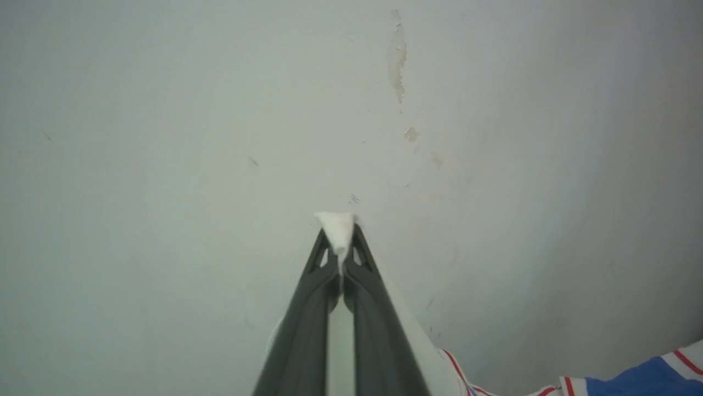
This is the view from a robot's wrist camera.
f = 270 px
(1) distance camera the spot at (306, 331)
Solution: 60 millimeters
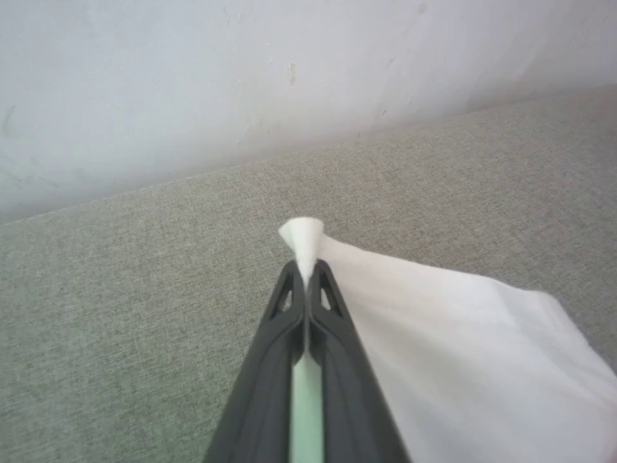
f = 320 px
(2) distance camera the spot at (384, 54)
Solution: 293 millimeters
